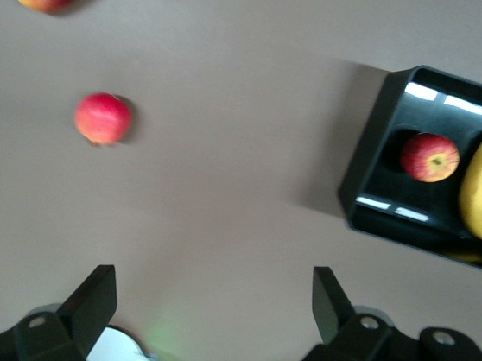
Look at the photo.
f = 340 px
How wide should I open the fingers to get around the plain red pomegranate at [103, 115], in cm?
8.0 cm
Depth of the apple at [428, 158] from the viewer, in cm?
48.4 cm
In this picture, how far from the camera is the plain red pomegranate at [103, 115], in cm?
49.8 cm
